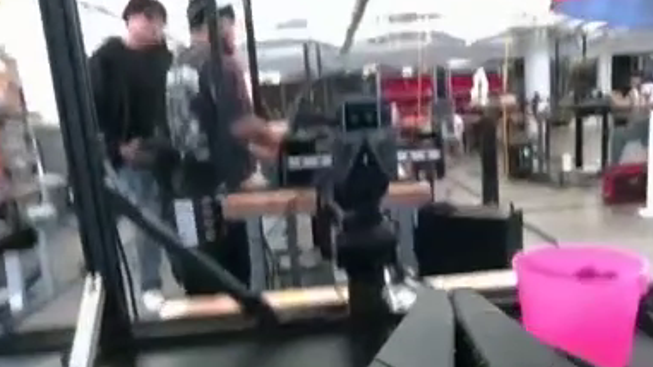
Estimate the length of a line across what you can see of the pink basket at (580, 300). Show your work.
Actual span: about 12.9 cm
Opposite edges: (517, 286), (637, 316)
Span in the image = sqrt((637 - 517)^2 + (316 - 286)^2) = 124 px
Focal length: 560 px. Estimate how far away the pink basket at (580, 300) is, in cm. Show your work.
Distance = focal length * actual span / span in the image = 560 * 12.9 / 124 = 58.3 cm
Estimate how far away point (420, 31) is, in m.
4.506
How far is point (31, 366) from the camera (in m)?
0.724
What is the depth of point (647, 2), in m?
0.288
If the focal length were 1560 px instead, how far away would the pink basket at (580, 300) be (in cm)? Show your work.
Distance = focal length * actual span / span in the image = 1560 * 12.9 / 124 = 162.3 cm
